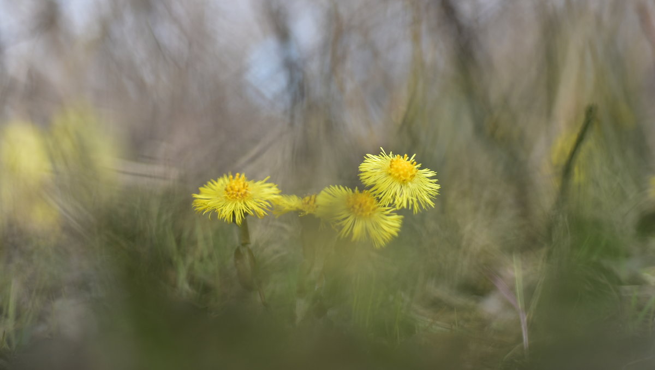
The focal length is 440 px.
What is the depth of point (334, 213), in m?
0.128
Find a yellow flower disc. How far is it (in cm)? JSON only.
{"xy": [236, 197], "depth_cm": 13.9}
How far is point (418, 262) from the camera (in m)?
0.157
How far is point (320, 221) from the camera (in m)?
0.133
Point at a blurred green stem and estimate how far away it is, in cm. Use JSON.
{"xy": [246, 263], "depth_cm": 13.7}
